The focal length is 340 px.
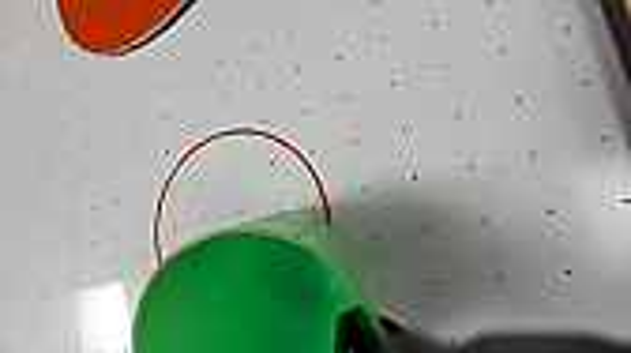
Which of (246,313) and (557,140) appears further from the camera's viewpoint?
(246,313)

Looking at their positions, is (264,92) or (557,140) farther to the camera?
(264,92)

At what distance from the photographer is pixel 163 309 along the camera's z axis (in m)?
0.133

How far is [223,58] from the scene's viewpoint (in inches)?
8.88

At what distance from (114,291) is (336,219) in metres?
0.174

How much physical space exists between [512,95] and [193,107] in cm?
18.9

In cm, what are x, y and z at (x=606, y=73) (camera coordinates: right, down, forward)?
(12.5, -4.4, 14.5)

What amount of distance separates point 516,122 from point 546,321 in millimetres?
87

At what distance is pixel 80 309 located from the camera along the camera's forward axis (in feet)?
0.825

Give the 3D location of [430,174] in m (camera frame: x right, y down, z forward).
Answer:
(0.057, -0.001, 0.168)

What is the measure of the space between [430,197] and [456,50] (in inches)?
2.94

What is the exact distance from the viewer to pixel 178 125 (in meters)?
0.234

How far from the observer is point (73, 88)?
0.283m

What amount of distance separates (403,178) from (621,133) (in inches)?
3.55

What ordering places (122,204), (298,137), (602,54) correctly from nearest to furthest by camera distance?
(602,54) → (298,137) → (122,204)

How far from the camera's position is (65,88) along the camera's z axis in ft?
0.939

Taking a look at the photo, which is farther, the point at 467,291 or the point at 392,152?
the point at 392,152

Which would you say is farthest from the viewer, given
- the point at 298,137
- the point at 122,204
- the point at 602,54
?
the point at 122,204

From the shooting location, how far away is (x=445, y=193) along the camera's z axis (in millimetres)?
164

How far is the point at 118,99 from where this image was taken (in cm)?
26.0

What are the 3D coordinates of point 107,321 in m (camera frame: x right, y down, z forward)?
(-0.147, 0.103, 0.240)

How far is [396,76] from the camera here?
0.180 meters

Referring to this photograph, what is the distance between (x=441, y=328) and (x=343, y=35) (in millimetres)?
162
